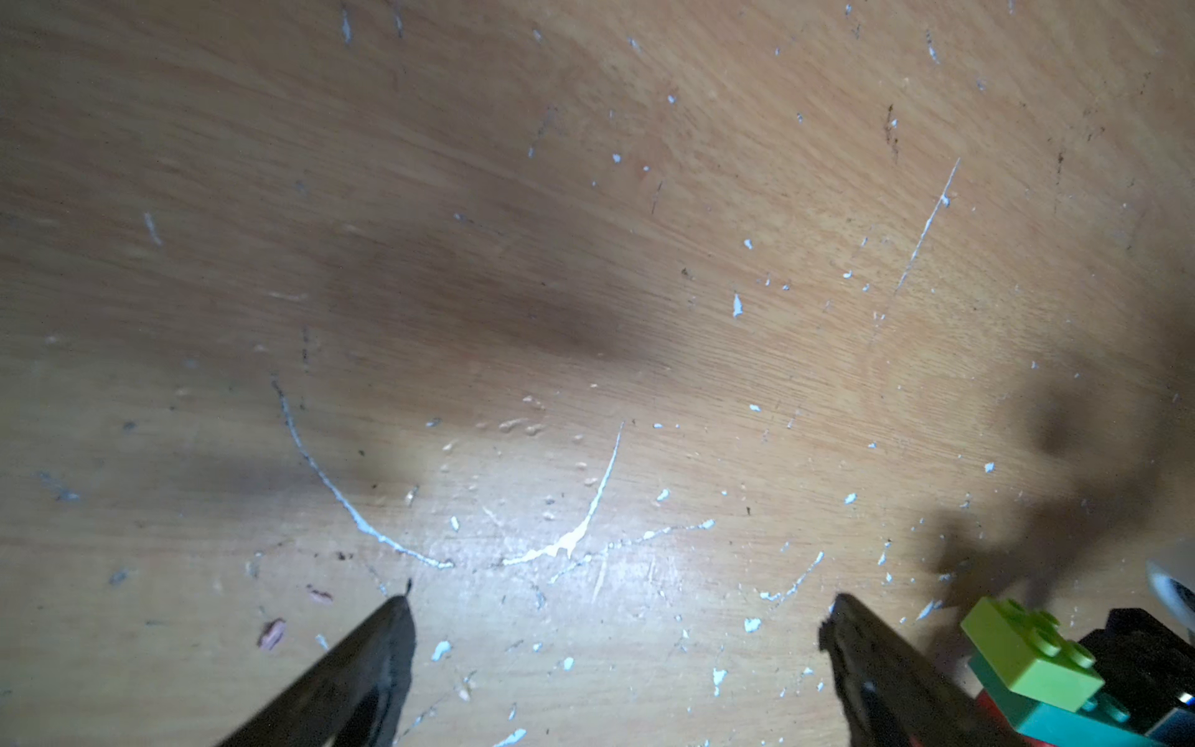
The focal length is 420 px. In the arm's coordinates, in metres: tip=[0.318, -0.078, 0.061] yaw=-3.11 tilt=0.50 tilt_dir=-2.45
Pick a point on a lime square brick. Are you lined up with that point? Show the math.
Lime square brick: pixel (1039, 662)
Where the gripper would land: (550, 510)
Gap right in the image ~ 0.209 m
Gap up in the image ~ -0.087 m
Image right, in the arm's axes = (cos(yaw), sin(yaw)) = (cos(-3.11), sin(-3.11)) = (-1.000, -0.032)
Image up, in the arm's axes = (-sin(yaw), cos(yaw)) = (0.032, -1.000)
Move = gap right * image right + gap up * image up = 0.209 * (-1.000, -0.032) + (-0.087) * (0.032, -1.000) = (-0.212, 0.080) m
New position = tip + move = (0.318, -0.078) + (-0.212, 0.080) = (0.106, 0.002) m
Length of the move = sqrt((-0.212)**2 + 0.080**2) = 0.227 m
Lined up (within 0.02 m)? 0.227 >= 0.02, so no
